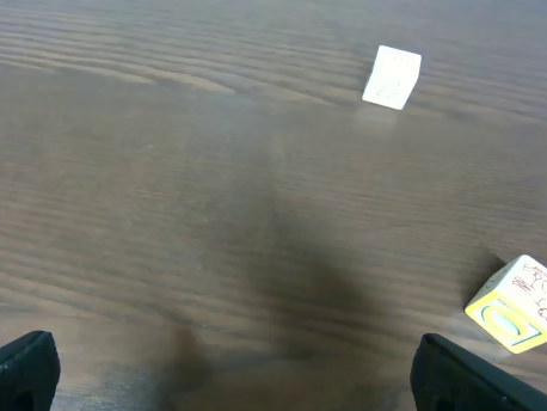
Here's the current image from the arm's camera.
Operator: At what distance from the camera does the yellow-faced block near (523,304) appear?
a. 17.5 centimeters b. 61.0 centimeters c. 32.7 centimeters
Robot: a. 17.5 centimeters
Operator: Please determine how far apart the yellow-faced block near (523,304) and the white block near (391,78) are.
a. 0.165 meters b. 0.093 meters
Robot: a. 0.165 meters
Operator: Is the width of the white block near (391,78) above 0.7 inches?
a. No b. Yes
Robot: b. Yes
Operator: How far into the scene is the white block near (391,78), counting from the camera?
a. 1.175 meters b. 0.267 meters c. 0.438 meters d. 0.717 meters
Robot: b. 0.267 meters
